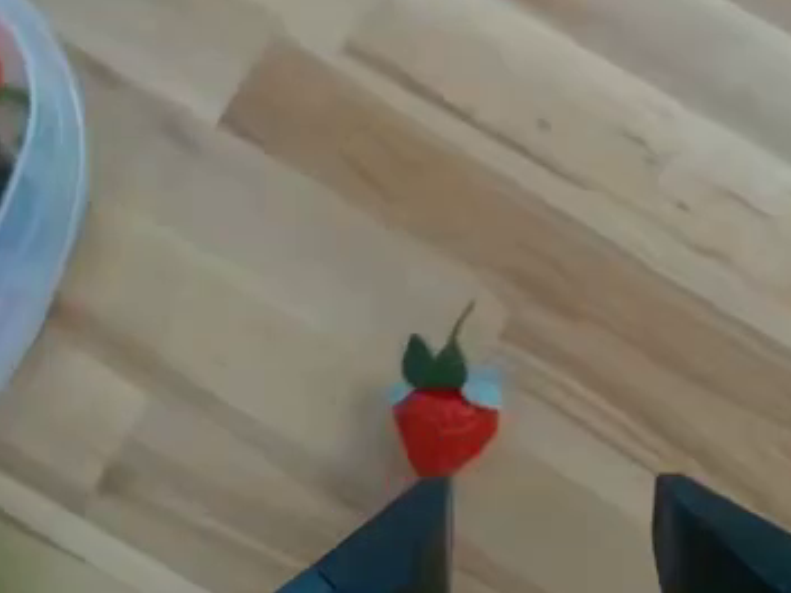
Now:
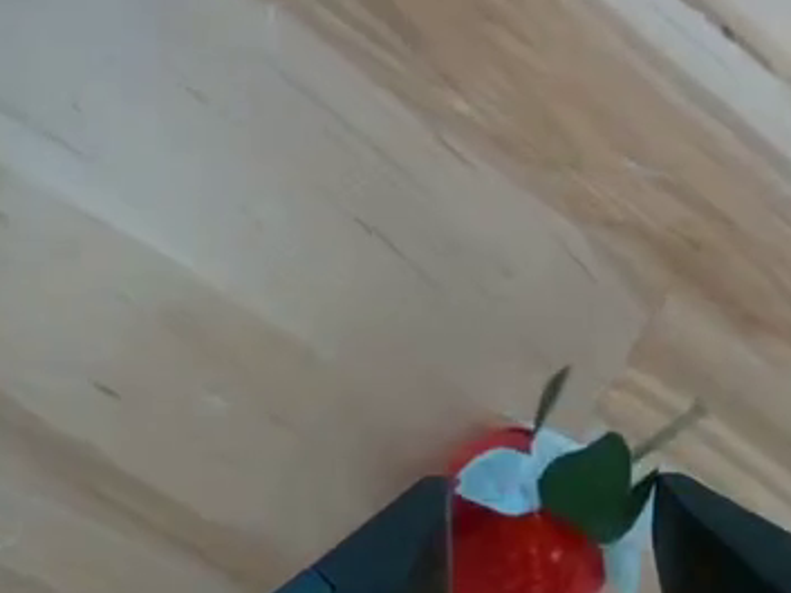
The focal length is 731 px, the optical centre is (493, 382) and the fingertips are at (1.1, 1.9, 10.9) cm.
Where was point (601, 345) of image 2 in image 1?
[484, 328]
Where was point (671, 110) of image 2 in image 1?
[514, 205]
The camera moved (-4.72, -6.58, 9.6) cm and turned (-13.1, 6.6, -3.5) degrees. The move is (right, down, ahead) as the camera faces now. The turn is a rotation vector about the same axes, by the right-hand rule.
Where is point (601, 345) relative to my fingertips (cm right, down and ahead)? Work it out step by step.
Match in image 1: (484, 328)
Lens distortion: small
Corrected for the turn = (484, 328) rotated by (13.1, -6.6, 3.5) degrees = (405, 150)
Shift in x = 405 - 601 = -196 px
Pixels from centre = 405 - 493 = -88 px
Depth = (focal length * move right - pixels from centre * move ahead) / shift = (731 * (-4.72) - (-88) * 9.6) / (-196) = (-3450.32 - (-844.8)) / (-196) = -2605.52 / (-196) = 13.3 cm
Right of the camera = (x - centre x) * depth / focal length = (601 - 493) * 13.3 / 731 = 2.0 cm
Down from the camera = (y - centre y) * depth / focal length = (345 - 382) * 13.3 / 731 = -0.7 cm
Offset = (right, down, depth) - fingertips = (2.0, -0.7, 13.3) - (1.1, 1.9, 10.9) = (0.9, -2.6, 2.4) cm
Is that point where the fingertips would close? no
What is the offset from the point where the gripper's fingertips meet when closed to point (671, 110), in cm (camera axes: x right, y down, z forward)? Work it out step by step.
Match in image 1: (514, 205)
Lens distortion: small
Corrected for the turn = (514, 205) rotated by (13.1, -6.6, 3.5) degrees = (445, 12)
Shift in x = 445 - 671 = -226 px
Pixels from centre = 445 - 493 = -48 px
Depth = (focal length * move right - pixels from centre * move ahead) / shift = (731 * (-4.72) - (-48) * 9.6) / (-226) = (-3450.32 - (-460.8)) / (-226) = -2989.52 / (-226) = 13.2 cm
Right of the camera = (x - centre x) * depth / focal length = (671 - 493) * 13.2 / 731 = 3.2 cm
Down from the camera = (y - centre y) * depth / focal length = (110 - 382) * 13.2 / 731 = -4.9 cm
Offset = (right, down, depth) - fingertips = (3.2, -4.9, 13.2) - (1.1, 1.9, 10.9) = (2.1, -6.8, 2.3) cm
Is that point where the fingertips would close? no
